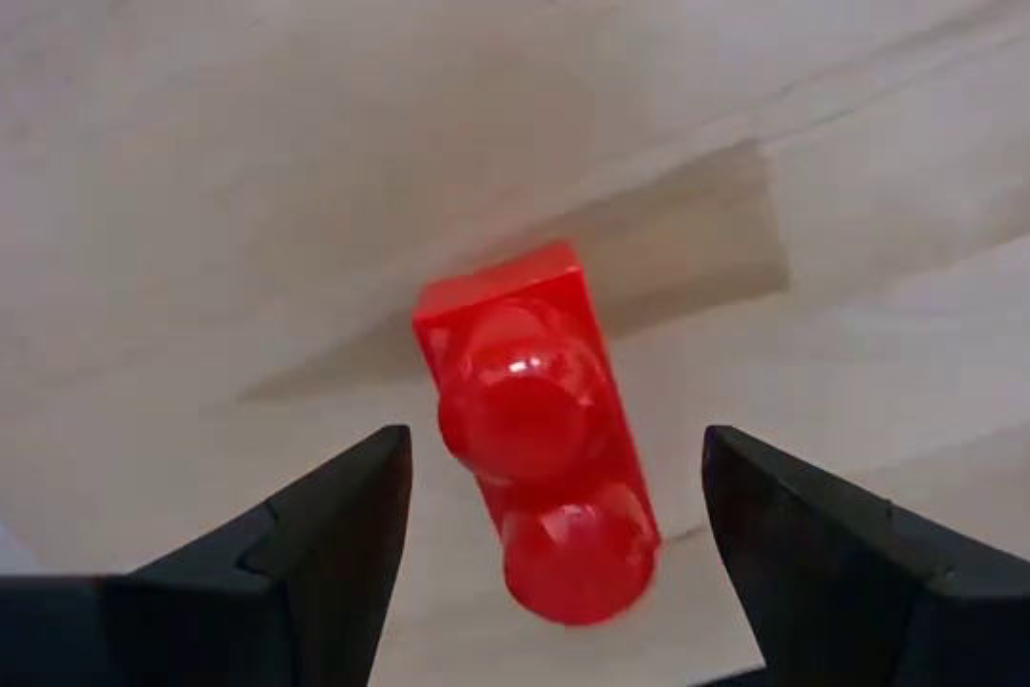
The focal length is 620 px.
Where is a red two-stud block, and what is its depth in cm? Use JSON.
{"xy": [533, 439], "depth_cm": 9.0}
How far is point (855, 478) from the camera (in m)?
0.14
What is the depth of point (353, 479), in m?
0.08
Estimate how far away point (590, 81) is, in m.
0.11
